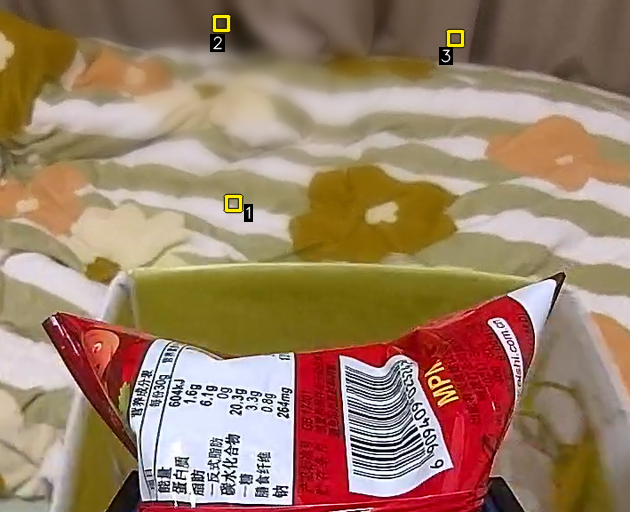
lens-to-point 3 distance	108 cm
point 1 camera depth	78 cm
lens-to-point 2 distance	111 cm
